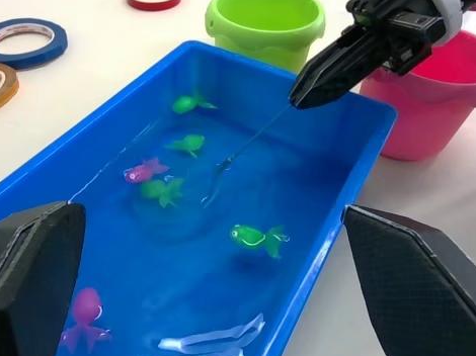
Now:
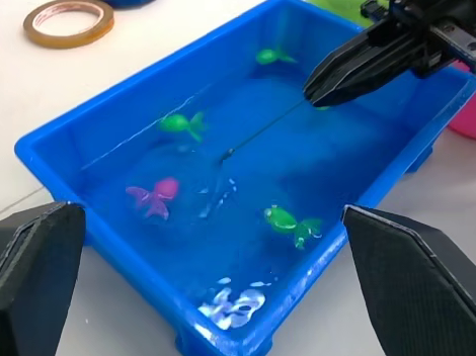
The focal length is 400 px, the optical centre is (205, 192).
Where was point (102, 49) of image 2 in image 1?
[8, 116]
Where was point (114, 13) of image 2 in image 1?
[18, 75]
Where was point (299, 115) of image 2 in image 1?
[227, 163]
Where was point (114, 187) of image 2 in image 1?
hidden
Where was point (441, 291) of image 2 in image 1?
on the gripper
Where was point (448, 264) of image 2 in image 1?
on the gripper
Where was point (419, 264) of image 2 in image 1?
on the gripper
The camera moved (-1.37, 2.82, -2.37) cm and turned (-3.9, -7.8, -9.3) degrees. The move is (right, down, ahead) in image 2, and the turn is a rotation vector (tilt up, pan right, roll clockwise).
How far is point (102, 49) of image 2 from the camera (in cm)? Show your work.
Match in image 1: (8, 116)
Lens distortion: small
Corrected for the turn = (8, 116) rotated by (3.9, 7.8, 9.3) degrees = (85, 67)
Parallax in y = 67 - 49 = 18 px
Pixels from centre = 67 - 192 = -125 px
Depth = (focal length * move down - pixels from centre * move ahead) / parallax = (400 * 2.82 - (-125) * (-2.37)) / 18 = (1128 - 296.25) / 18 = 831.75 / 18 = 46.2 cm
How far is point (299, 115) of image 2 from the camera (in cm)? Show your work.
Match in image 1: (227, 163)
Lens distortion: small
Corrected for the turn = (227, 163) rotated by (3.9, 7.8, 9.3) degrees = (289, 143)
Parallax in y = 143 - 115 = 28 px
Pixels from centre = 143 - 192 = -49 px
Depth = (focal length * move down - pixels from centre * move ahead) / parallax = (400 * 2.82 - (-49) * (-2.37)) / 28 = (1128 - 116.13) / 28 = 1011.87 / 28 = 36.1 cm
